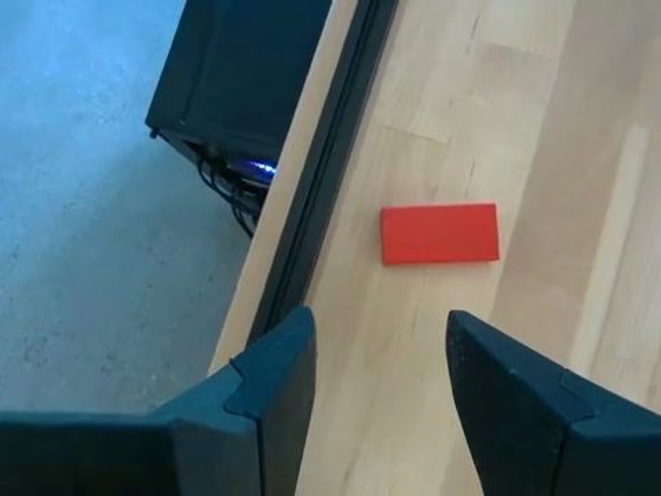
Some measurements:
Q: how about the small red rectangular block at (438,233), is it farther than 110 mm from the camera
(Y/N)
A: Y
Q: How far from the camera would you say the spot at (311,217) is, in mm?
A: Looks like 238 mm.
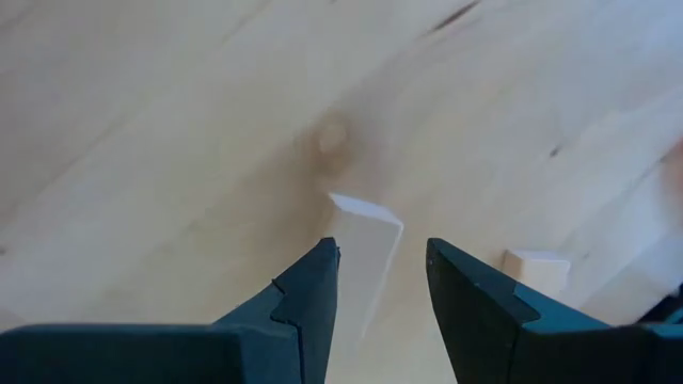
Q: how about the spot at (413,188), is it farther than 300 mm from the camera
(Y/N)
A: N
Q: How far from the camera would you say the spot at (573,266) is, in mm?
A: Looks like 213 mm.
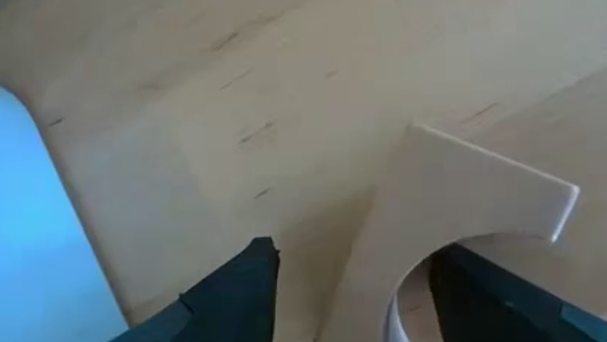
Q: how about the tan wooden block at (391,242), is it farther than 130 mm from the camera
(Y/N)
A: N
Q: How far from the camera would you say the spot at (374,106) is, in mm?
A: Looks like 114 mm.
